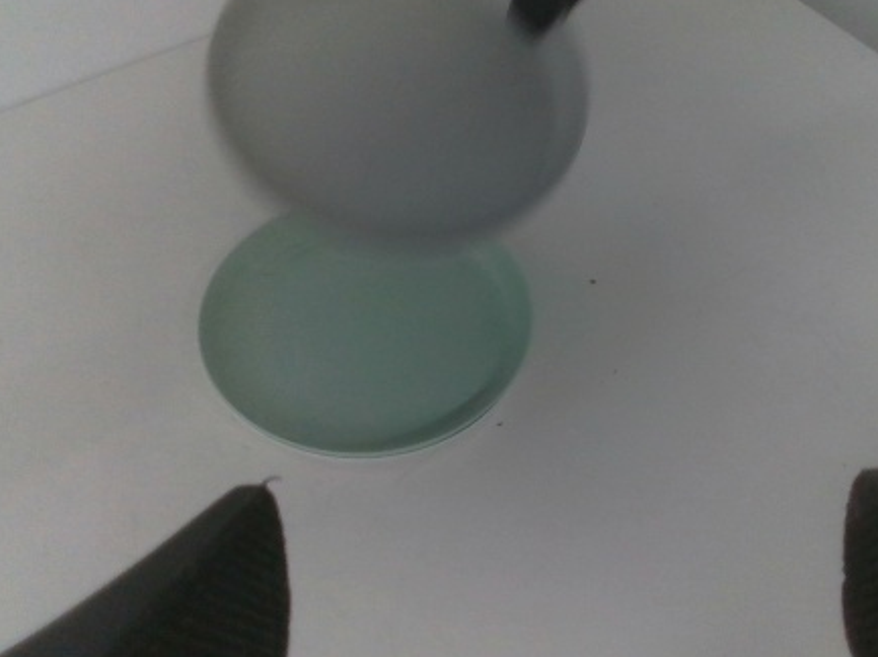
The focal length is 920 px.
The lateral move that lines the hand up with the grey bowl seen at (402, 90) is 6.2 centimetres left.
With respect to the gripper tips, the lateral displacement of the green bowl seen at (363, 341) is 10.1 centimetres left.
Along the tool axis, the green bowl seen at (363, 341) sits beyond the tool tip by 38.7 centimetres.
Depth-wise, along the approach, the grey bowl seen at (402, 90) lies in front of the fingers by 32.5 centimetres.
